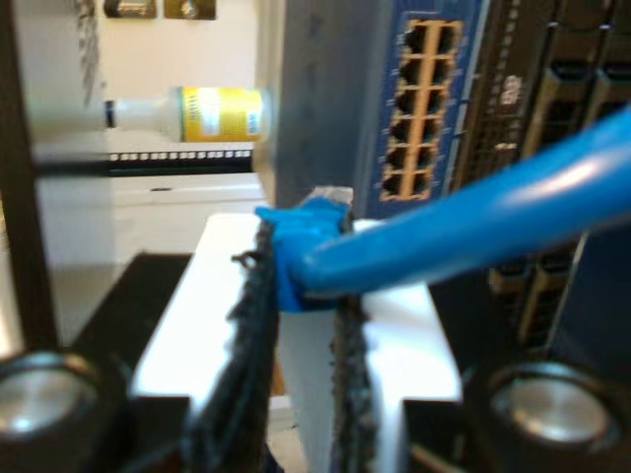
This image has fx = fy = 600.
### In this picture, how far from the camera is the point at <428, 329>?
7.7 cm

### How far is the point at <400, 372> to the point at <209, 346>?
2.3 cm

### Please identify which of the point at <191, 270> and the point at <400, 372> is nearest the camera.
the point at <400, 372>

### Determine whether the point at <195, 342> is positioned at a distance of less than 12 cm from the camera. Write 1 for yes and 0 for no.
1

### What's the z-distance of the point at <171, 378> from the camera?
6.8 cm

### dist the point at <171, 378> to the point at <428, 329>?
3.2 cm

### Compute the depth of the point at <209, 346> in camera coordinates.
7.3 cm

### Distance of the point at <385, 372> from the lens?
6.9 cm

